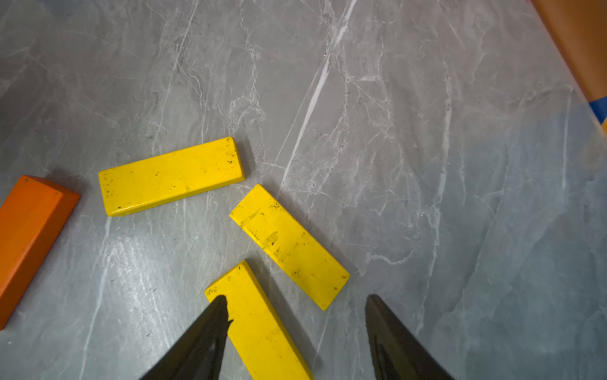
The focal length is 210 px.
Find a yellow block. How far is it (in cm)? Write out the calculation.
Position in the image: (140, 185)
Opposite edges: (164, 154), (176, 199)
Size in pixels = sqrt((176 - 164)^2 + (199 - 154)^2) = 47 px
Actual size: about 3.1 cm
Distance from the camera = focal length * actual size / size in pixels = 210 * 3.1 / 47 = 13.9 cm
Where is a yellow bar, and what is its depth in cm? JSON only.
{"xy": [258, 334], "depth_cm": 14.0}
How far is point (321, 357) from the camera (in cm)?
15.5
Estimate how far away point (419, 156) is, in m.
0.185
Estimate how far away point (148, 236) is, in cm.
15.2
